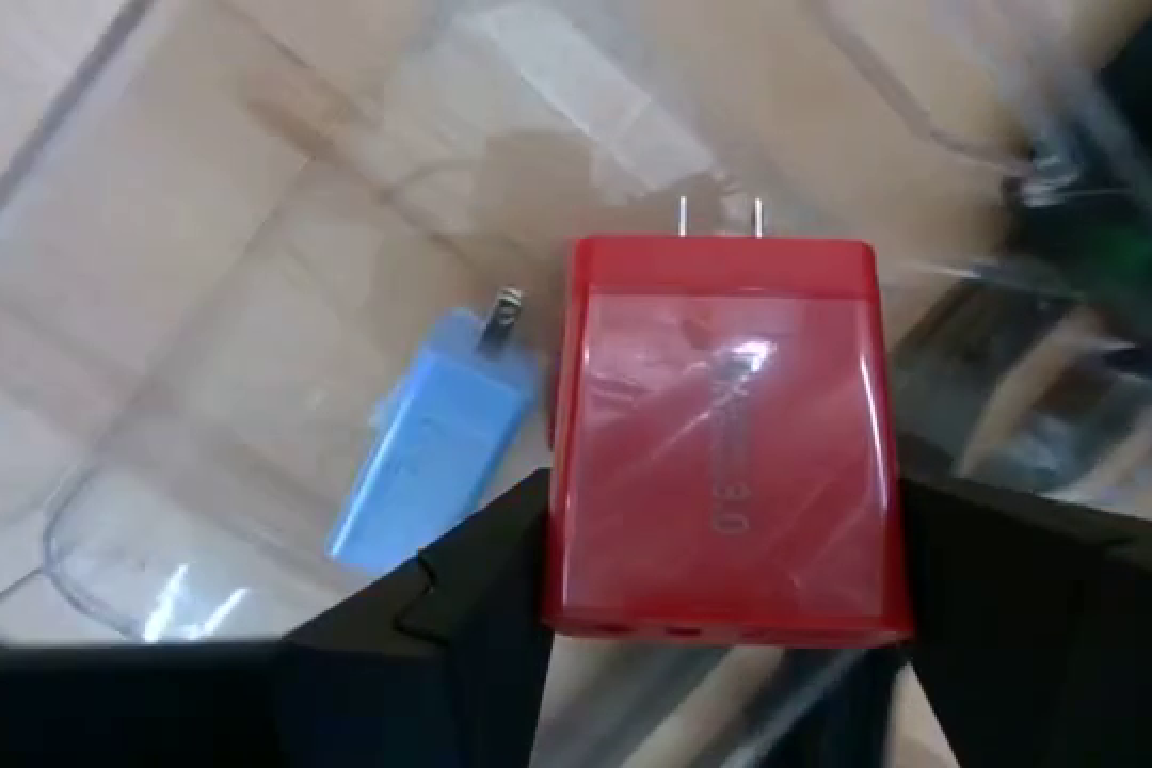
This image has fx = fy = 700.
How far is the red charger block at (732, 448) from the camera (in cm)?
9.5
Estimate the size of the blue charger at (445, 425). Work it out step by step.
Actual size ≈ 8.4 cm
Endpoints: (362, 567), (522, 295)
Size in the image = sqrt((522 - 362)^2 + (567 - 295)^2) = 316 px
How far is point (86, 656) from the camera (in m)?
0.035
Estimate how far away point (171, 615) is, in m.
0.208
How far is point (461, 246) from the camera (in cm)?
19.4
